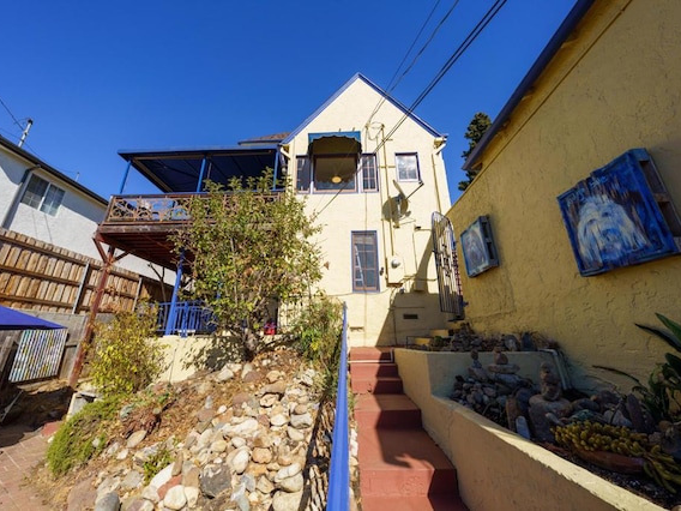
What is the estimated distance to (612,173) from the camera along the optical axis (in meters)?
2.65

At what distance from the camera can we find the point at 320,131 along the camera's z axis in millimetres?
9312

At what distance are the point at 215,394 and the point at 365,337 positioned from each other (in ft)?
12.5

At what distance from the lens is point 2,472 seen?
3.74m

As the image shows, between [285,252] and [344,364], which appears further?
[285,252]

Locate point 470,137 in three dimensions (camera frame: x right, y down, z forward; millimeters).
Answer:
(6233, -5729, 12852)

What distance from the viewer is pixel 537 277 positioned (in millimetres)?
3693

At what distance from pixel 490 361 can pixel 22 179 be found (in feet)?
50.8

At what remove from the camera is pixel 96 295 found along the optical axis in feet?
22.7

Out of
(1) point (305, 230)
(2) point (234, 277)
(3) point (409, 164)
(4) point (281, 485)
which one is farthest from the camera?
(3) point (409, 164)

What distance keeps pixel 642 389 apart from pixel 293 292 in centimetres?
498

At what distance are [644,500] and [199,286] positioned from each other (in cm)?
593

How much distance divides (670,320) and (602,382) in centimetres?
94

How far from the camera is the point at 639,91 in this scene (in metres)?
2.60

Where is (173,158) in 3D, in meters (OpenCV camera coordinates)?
(-5.75, -3.32, 8.58)

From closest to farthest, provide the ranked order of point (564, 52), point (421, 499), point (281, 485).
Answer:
point (421, 499)
point (281, 485)
point (564, 52)

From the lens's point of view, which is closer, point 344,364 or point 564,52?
point 344,364

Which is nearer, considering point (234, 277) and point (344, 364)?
point (344, 364)

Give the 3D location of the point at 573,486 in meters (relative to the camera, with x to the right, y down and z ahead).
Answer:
(1.19, 1.18, 1.39)

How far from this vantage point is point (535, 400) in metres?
2.42

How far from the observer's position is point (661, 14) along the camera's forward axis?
2.47 meters

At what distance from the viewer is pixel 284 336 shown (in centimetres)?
579

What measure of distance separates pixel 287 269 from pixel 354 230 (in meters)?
3.17
